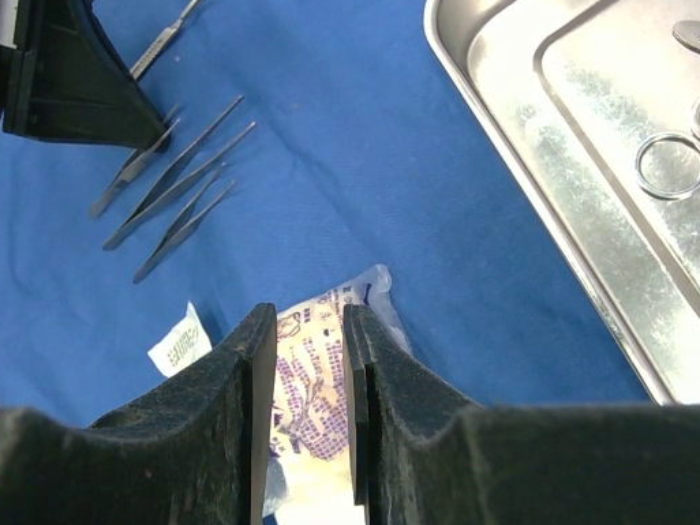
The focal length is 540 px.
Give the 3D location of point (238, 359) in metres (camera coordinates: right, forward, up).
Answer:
(-0.021, 0.100, -0.018)

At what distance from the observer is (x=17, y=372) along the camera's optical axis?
369mm

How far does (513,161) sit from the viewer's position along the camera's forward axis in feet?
0.673

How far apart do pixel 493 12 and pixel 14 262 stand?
361 mm

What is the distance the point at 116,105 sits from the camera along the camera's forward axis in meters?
0.293

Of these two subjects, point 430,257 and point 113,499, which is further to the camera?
point 430,257

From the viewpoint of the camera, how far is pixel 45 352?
359 millimetres

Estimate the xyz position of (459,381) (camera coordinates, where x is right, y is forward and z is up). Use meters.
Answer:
(0.049, 0.242, -0.053)

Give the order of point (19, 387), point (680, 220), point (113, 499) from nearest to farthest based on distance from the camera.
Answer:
point (113, 499), point (680, 220), point (19, 387)

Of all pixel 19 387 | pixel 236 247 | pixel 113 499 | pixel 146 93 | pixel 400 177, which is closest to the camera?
pixel 113 499

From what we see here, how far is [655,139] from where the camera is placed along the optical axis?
222 mm

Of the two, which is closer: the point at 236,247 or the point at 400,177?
the point at 400,177

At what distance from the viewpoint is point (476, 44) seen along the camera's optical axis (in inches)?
10.11

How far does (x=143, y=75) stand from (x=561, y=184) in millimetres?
267

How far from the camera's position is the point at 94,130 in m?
0.298

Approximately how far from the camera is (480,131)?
25.3cm

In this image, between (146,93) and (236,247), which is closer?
(236,247)

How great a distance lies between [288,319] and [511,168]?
0.120 m

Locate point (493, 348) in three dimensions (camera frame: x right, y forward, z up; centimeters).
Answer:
(6.3, 23.9, -3.8)

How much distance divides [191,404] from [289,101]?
0.798 ft

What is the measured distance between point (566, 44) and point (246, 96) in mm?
172

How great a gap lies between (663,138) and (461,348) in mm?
121

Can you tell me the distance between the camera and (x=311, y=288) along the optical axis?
275 mm
